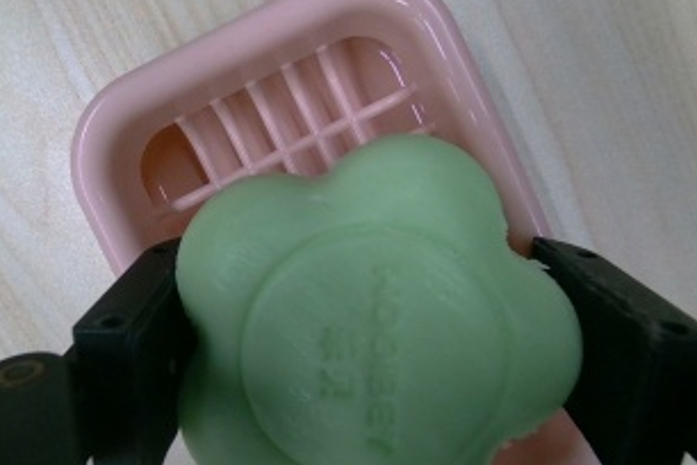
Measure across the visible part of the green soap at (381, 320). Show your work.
Actual size ≈ 5.6 cm
Edges: (192, 320), (575, 320)
Size in pixels = 575 - 192 = 383 px
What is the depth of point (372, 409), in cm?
6.7
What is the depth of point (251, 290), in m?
0.068
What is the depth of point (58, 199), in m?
0.135
